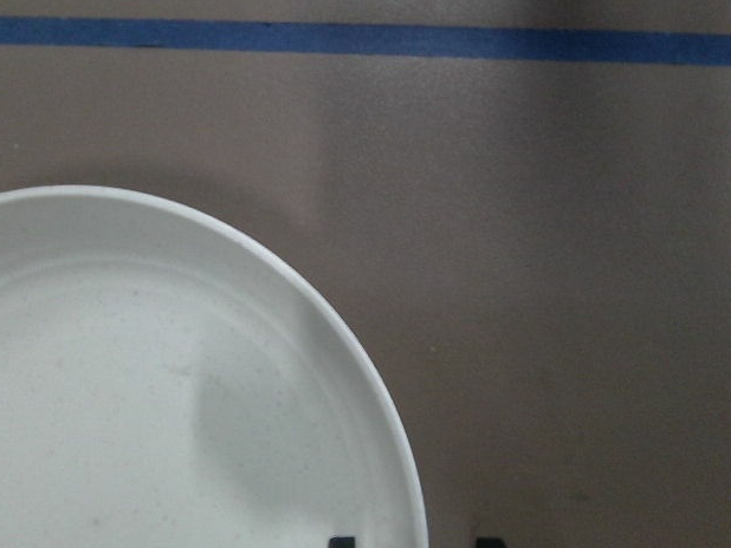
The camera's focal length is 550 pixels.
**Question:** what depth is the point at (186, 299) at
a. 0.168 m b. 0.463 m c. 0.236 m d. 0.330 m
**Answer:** a

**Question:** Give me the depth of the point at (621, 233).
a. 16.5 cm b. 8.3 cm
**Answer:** a

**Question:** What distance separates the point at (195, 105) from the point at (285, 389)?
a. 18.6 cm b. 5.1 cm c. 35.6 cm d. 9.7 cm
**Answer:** d

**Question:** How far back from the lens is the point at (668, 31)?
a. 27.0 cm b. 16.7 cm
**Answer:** b

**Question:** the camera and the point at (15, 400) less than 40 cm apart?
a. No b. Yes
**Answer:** b

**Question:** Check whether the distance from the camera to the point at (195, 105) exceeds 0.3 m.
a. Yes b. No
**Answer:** b

